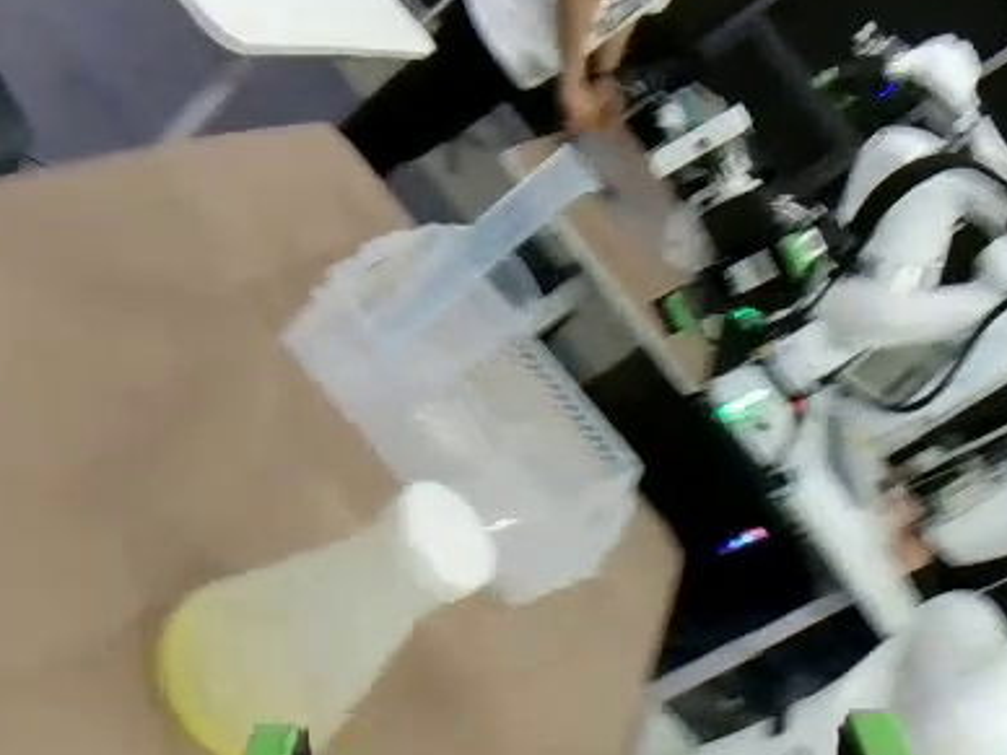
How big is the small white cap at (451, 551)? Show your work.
Physical size ~ 5.1 cm
Endpoints: (418, 484), (472, 593)
Size in the image = sqrt((472 - 418)**2 + (593 - 484)**2) = 122 px
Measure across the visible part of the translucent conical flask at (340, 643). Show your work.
Physical size ~ 7.2 cm
Endpoints: (296, 553), (364, 693)
Size in the image = sqrt((364 - 296)**2 + (693 - 553)**2) = 156 px
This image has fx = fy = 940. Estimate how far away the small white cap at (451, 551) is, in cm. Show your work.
Depth = focal length * physical size / size in the image = 940 * 5.1 / 122 = 39.3 cm
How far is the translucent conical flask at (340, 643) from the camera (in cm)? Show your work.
Depth = focal length * physical size / size in the image = 940 * 7.2 / 156 = 43.4 cm
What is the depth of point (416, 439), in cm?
65.9
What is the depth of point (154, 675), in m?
0.42
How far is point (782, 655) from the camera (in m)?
2.59
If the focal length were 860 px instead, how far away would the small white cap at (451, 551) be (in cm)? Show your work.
Depth = focal length * physical size / size in the image = 860 * 5.1 / 122 = 36.0 cm
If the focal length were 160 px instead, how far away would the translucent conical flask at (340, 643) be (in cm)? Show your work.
Depth = focal length * physical size / size in the image = 160 * 7.2 / 156 = 7.4 cm
